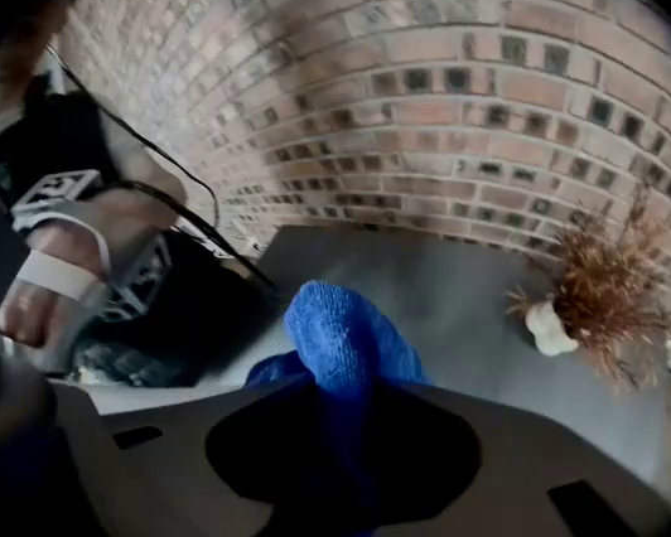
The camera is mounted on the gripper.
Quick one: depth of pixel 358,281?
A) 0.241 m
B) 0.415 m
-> B
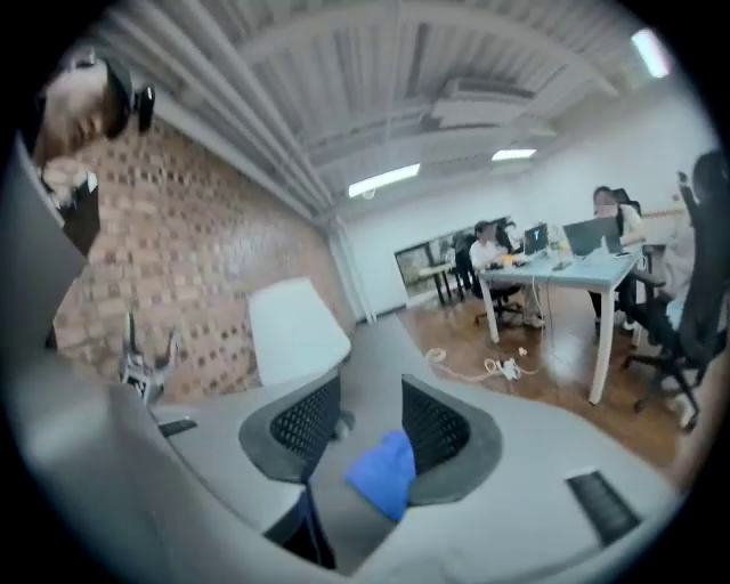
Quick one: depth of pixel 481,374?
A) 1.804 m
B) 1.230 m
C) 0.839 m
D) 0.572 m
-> B
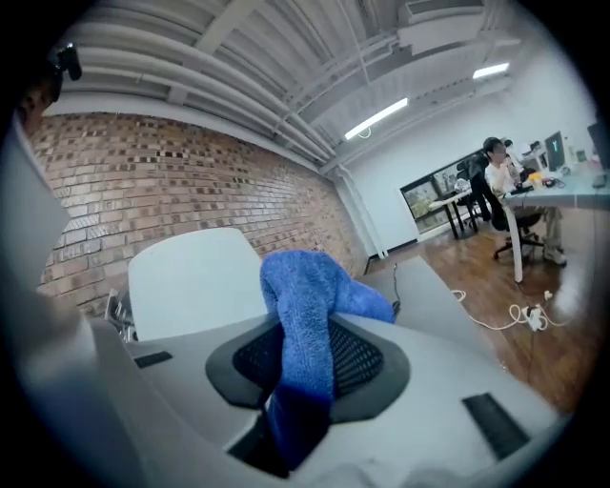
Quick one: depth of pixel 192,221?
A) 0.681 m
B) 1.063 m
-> A
